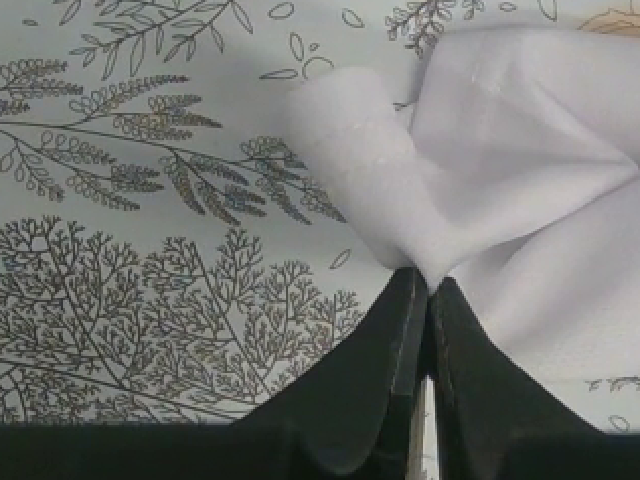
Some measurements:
Q: The surface at (142, 266) from the surface at (278, 118), distance?
[A] 1 cm
[B] 2 cm
[C] 5 cm
A: [C] 5 cm
Q: which is deeper the surface at (171, 75) or the surface at (387, 323)
[A] the surface at (171, 75)
[B] the surface at (387, 323)
A: [A] the surface at (171, 75)
Q: Say the depth of the surface at (278, 118).
[A] 41 cm
[B] 21 cm
[C] 11 cm
A: [B] 21 cm
Q: Please compute the straight-line distance between the surface at (574, 357) and the surface at (171, 75).
[A] 8 cm
[B] 13 cm
A: [B] 13 cm
Q: The surface at (290, 246) is how far from the camera?
[A] 22 cm
[B] 37 cm
A: [A] 22 cm
Q: Now find how far the surface at (387, 323) is from the surface at (290, 246).
[A] 6 cm
[B] 10 cm
[C] 2 cm
[D] 3 cm
A: [B] 10 cm
Q: camera to the surface at (574, 357) distance pls
[A] 21 cm
[B] 13 cm
[C] 33 cm
A: [A] 21 cm
